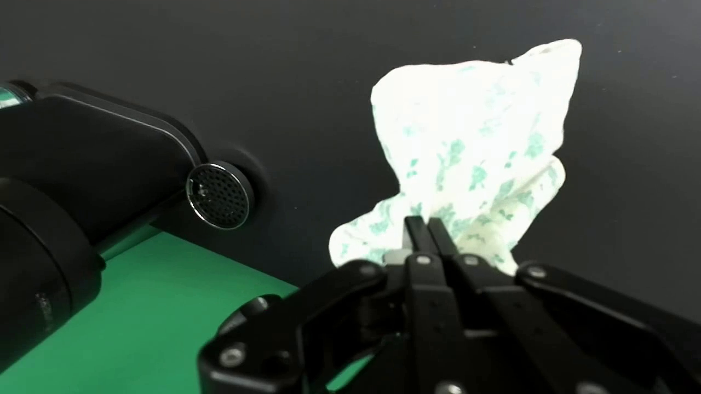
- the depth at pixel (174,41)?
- 46.9 cm.
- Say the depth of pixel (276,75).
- 44.8 cm.
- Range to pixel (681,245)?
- 40.1 cm.
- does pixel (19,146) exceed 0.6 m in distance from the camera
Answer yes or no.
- No.
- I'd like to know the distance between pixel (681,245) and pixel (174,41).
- 58.7 cm.
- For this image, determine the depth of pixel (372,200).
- 47.9 cm.
